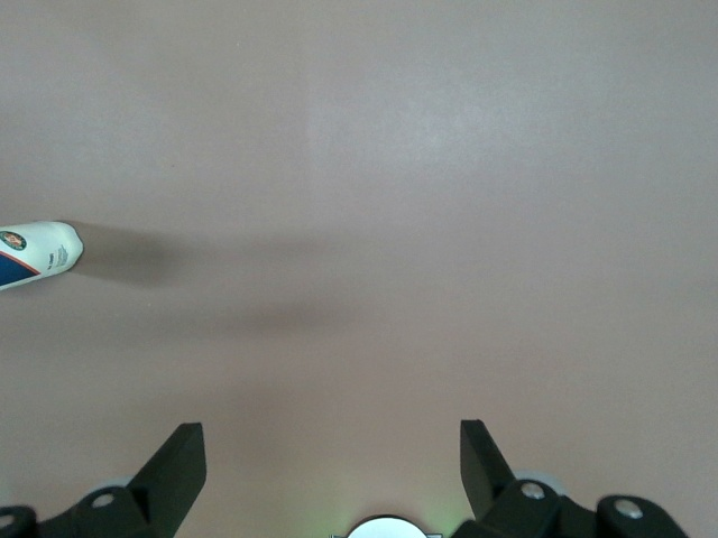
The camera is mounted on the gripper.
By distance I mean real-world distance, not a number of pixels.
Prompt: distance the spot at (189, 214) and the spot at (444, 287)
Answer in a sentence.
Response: They're about 373mm apart.

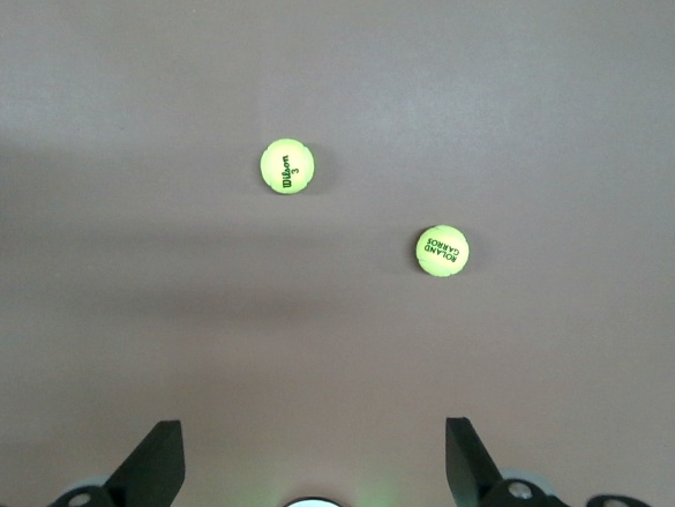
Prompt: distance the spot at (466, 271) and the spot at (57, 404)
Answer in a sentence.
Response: They're about 660mm apart.

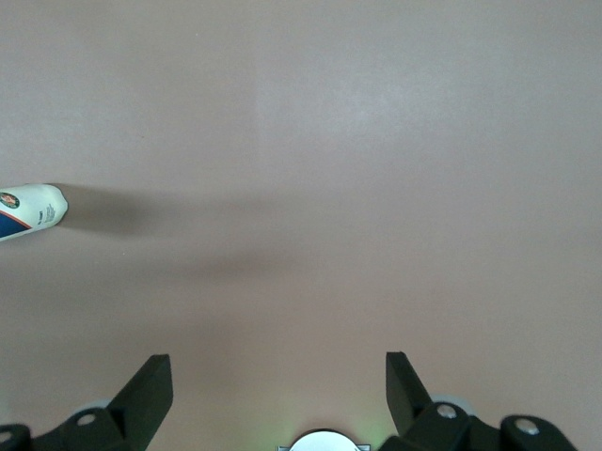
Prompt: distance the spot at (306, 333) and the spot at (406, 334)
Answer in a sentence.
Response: They're about 183mm apart.

